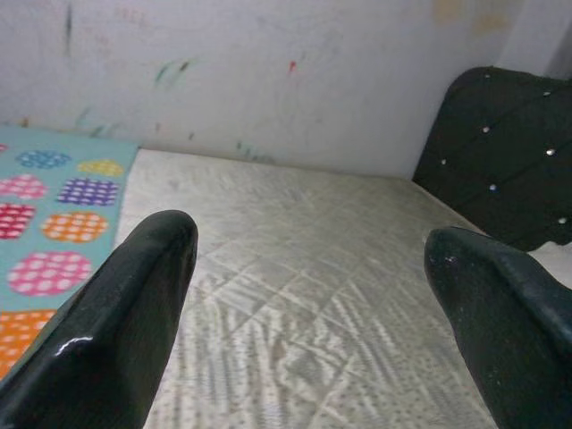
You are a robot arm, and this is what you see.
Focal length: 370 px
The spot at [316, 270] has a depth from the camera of 35 inches.
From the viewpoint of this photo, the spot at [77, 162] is 42 inches away.
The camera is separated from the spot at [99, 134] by 50 inches.
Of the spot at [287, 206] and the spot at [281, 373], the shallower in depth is the spot at [281, 373].
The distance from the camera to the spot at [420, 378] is 26 inches.
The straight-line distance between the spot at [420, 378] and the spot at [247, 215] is 24 inches.
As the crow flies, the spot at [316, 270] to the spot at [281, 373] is 13 inches.
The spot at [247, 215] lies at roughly 41 inches from the camera.
